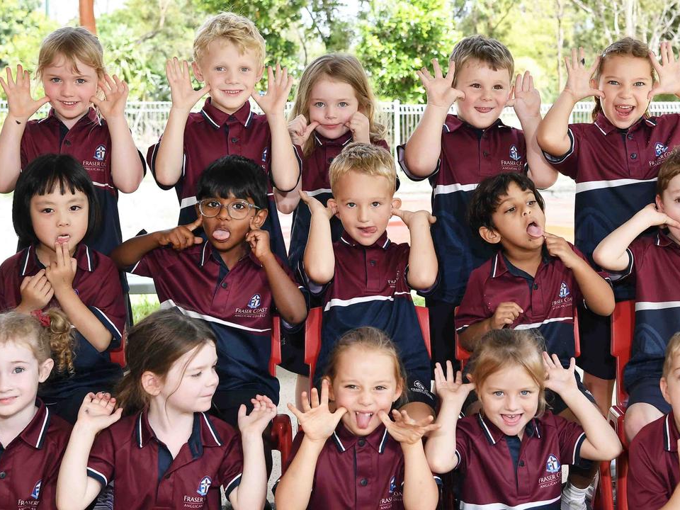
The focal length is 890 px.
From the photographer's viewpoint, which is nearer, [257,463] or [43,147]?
[257,463]

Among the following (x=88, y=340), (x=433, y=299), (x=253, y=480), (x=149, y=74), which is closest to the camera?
(x=253, y=480)

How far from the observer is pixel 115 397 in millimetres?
2811

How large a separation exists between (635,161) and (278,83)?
144 cm

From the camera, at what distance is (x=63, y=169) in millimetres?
3152

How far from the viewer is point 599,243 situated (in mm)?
3381

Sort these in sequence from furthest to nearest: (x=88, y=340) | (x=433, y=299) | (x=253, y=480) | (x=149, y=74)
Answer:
(x=149, y=74) → (x=433, y=299) → (x=88, y=340) → (x=253, y=480)

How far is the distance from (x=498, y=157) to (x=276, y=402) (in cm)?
134

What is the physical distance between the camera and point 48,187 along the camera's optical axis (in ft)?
10.2

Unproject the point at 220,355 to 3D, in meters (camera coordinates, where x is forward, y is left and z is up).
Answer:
(3.11, 0.42, -0.35)

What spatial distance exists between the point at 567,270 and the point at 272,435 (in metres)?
1.18

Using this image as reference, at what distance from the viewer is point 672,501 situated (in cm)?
245

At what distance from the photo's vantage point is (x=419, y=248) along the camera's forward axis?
3.14 meters

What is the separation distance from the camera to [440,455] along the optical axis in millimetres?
2619

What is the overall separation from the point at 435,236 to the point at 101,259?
4.40 feet

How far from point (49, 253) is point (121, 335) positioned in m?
0.39

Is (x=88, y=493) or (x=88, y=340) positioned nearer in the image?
(x=88, y=493)

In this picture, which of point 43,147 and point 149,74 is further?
point 149,74

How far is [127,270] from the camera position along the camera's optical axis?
3.30m

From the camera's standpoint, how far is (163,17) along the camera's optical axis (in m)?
24.0

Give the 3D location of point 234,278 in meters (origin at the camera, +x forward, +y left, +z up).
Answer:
(3.18, 0.38, -0.08)

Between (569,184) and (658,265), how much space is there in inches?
560

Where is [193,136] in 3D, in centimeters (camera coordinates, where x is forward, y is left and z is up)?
(362, 60, 48)
